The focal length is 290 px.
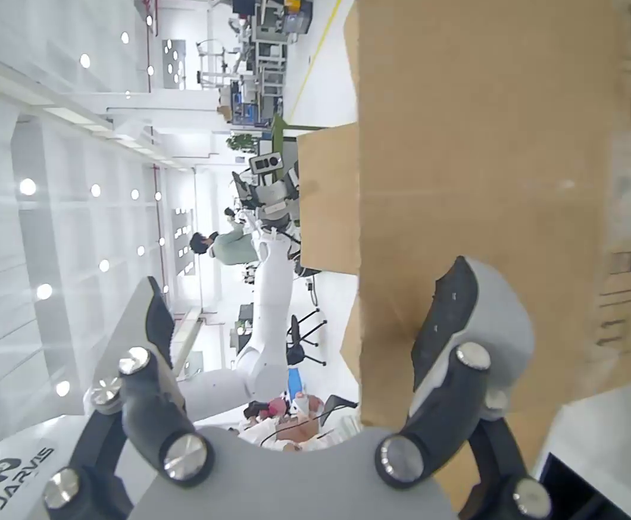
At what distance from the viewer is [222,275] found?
651.1cm

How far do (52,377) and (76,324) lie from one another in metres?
0.928

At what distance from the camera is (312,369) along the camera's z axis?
3.803 metres

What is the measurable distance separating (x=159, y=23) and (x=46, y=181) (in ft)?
13.945

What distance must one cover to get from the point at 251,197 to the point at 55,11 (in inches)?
244.63

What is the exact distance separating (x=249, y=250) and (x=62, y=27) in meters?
5.044

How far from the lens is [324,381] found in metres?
3.315

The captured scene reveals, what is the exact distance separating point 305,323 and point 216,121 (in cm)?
484.8

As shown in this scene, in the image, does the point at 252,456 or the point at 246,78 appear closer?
the point at 252,456

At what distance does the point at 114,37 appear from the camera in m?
5.016

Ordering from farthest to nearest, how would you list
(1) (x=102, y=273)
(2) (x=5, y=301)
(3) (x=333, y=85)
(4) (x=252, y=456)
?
1. (1) (x=102, y=273)
2. (2) (x=5, y=301)
3. (3) (x=333, y=85)
4. (4) (x=252, y=456)

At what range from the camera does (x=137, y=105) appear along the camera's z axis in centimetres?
579.8

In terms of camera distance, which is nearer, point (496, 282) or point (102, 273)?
point (496, 282)

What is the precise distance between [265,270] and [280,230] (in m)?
0.091

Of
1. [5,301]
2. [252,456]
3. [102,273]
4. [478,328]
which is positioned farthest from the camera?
[102,273]

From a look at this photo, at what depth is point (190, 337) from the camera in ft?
20.715

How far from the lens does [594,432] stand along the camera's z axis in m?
0.263

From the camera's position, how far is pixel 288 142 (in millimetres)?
1990

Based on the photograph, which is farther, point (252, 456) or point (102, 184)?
point (102, 184)

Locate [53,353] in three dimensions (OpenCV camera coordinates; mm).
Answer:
(-4419, 1572, 4422)

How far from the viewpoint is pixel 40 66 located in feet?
12.184

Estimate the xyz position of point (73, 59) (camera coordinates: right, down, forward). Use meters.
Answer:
(-4.015, -3.342, 4.259)

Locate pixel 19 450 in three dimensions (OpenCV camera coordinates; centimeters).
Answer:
(-31.1, 20.1, 25.8)
